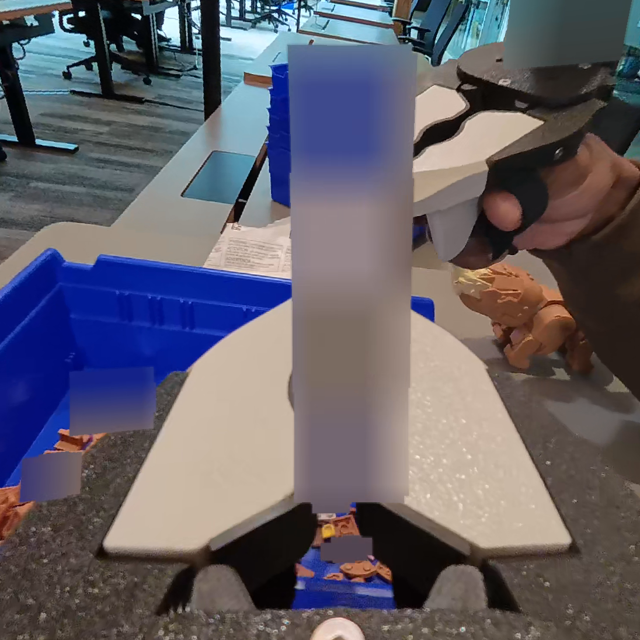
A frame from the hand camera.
**Question:** The surface at column 20, row 296 closer than the surface at column 37, row 545?
**Answer:** no

**Question:** When you look at this photo, can you tell me which of the two, the surface at column 32, row 348 or the surface at column 295, row 594, is positioned farther away from the camera that took it?
**Answer:** the surface at column 32, row 348

**Question:** How far from the camera would you say the surface at column 277, row 352 is?
**Answer:** approx. 102 mm

**Question:** Estimate the distance between the camera and the surface at column 188, row 314.
**Answer:** approx. 359 mm

**Question:** From the camera, how far is the surface at column 242, row 541?
**Answer:** approx. 66 mm

**Question:** Straight-line distance, the surface at column 20, row 296 to the surface at column 32, row 348?
**Answer:** approx. 36 mm

